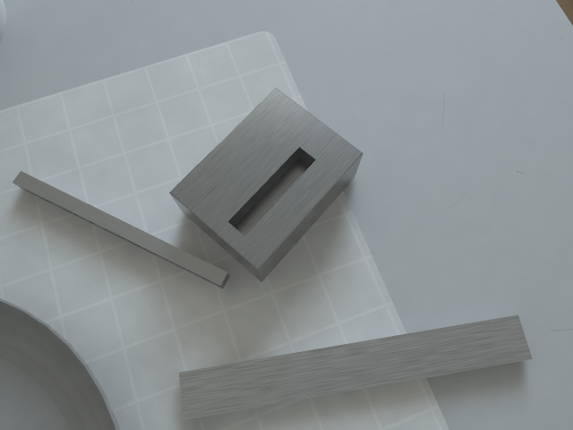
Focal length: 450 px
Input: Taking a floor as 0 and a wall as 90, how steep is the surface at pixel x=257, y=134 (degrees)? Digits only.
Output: 0
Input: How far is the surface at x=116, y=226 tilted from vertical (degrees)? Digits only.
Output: 90
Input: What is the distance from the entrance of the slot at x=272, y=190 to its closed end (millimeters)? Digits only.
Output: 14
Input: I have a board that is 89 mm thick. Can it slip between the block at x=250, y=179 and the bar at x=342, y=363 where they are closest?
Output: no
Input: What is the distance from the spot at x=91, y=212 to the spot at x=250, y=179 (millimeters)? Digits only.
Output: 103
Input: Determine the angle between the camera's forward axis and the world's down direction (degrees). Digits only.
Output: 19
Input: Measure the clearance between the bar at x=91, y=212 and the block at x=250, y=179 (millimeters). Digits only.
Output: 10
